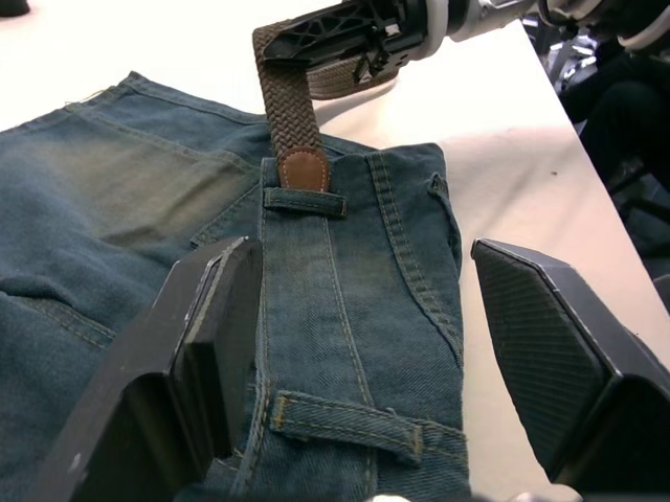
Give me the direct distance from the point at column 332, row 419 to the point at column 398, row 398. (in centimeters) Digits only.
3.1
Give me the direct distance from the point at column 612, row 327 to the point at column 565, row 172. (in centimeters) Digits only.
30.9
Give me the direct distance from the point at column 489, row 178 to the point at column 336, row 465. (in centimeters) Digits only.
24.1
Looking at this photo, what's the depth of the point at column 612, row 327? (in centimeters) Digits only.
6.2
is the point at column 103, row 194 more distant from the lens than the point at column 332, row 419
yes
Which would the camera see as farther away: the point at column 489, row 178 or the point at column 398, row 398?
point at column 489, row 178
